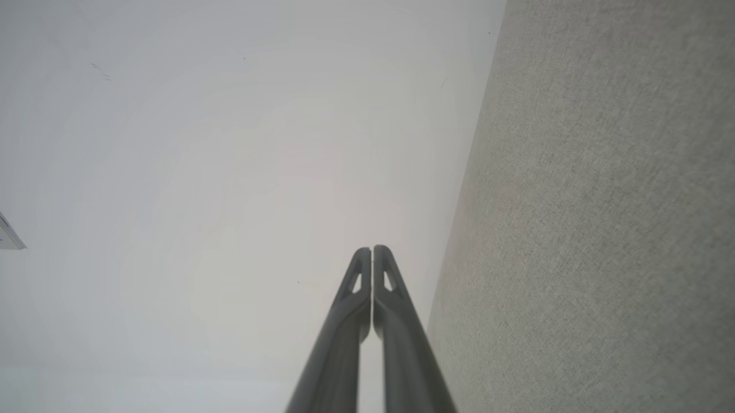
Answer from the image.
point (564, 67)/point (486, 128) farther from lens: Point (486, 128).
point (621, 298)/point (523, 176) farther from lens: Point (523, 176).
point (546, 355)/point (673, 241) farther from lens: Point (546, 355).
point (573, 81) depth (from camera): 18.5 cm.
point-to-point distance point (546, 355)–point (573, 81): 19.4 cm.
